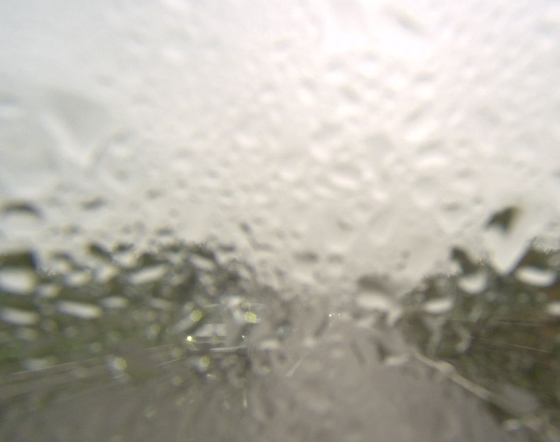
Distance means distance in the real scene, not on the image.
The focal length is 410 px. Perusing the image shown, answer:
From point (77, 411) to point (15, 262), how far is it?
24.8m

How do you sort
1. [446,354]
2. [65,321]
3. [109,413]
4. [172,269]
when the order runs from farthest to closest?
1. [172,269]
2. [65,321]
3. [446,354]
4. [109,413]

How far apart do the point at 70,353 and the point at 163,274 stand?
3502 centimetres

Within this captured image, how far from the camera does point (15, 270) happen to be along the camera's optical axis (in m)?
27.8

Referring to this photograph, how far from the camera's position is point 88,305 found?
107 ft

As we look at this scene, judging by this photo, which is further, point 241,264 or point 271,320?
point 241,264

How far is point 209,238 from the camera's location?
71366 mm

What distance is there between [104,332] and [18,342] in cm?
747

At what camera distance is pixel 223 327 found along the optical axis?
11706 mm

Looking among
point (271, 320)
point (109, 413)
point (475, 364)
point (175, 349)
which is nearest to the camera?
point (109, 413)

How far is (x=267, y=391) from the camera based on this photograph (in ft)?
26.3

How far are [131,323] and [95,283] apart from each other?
14.1 ft

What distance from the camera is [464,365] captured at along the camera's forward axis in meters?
9.33

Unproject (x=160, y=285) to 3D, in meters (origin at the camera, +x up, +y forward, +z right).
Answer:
(-7.62, 48.02, -13.27)

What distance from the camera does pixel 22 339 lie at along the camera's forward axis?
885 inches

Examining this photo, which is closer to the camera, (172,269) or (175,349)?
(175,349)

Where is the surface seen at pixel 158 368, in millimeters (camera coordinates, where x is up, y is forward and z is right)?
(-4752, 12968, -3855)

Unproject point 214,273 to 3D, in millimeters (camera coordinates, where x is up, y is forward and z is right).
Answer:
(-8462, 64611, -9762)

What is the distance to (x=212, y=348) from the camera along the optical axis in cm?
1136

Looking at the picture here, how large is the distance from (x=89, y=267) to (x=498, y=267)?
65.7 m

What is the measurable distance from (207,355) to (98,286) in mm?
27059

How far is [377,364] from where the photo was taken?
36.5 feet

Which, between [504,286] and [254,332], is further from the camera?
[504,286]
